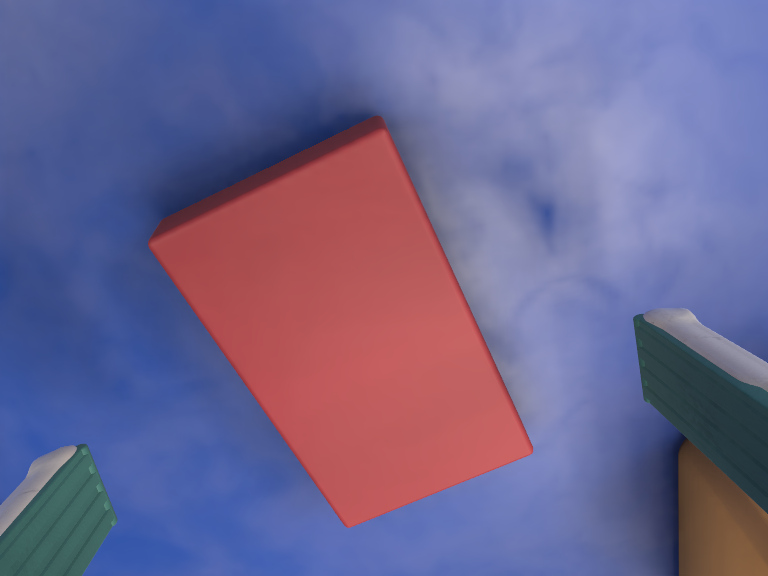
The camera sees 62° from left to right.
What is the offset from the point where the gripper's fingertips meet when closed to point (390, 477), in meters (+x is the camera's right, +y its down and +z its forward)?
(0.006, 0.028, 0.041)

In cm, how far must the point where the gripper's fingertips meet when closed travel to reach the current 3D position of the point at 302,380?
3.0

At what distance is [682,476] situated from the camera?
23.5 cm

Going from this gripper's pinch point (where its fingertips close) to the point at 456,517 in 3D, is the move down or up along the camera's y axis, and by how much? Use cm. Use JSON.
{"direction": "down", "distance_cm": 5.4}

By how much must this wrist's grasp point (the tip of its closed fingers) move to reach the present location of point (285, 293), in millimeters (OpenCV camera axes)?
(-23, -33, 7)

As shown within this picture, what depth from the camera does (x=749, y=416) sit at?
117 millimetres

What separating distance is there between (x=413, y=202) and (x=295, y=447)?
3.44 inches

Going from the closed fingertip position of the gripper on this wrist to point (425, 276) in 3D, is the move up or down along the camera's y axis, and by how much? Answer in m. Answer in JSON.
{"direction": "up", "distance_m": 0.038}

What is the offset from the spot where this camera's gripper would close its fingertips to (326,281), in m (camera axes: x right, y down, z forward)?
(-0.012, -0.036, 0.007)

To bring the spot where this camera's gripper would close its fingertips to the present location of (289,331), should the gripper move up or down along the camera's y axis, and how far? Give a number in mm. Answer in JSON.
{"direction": "up", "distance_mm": 22}

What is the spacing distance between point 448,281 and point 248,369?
6.4 cm

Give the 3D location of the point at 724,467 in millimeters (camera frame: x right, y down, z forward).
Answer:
(70, 37, 132)

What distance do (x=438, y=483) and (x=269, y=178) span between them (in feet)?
0.38

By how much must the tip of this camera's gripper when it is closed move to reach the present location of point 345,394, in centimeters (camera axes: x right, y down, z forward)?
(-0.7, -0.2, 2.4)

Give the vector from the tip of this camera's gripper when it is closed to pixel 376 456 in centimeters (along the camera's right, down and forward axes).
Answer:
(0.2, 2.0, 3.6)

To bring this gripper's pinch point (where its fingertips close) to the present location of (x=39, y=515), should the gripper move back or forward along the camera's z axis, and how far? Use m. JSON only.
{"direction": "back", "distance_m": 0.028}

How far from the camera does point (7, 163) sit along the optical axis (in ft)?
0.56

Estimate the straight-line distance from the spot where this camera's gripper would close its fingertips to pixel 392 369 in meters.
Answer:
0.03

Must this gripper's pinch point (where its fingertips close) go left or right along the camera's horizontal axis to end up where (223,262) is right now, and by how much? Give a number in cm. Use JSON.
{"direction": "left", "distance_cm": 3.9}

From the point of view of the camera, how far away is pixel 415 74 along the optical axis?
0.560 feet
